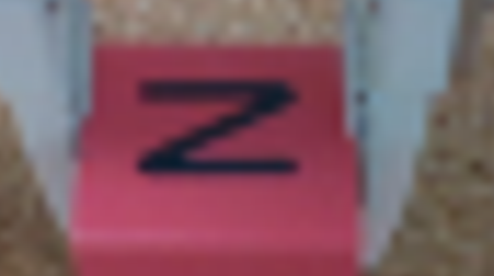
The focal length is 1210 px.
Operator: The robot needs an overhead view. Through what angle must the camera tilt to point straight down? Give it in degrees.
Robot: ~37 deg
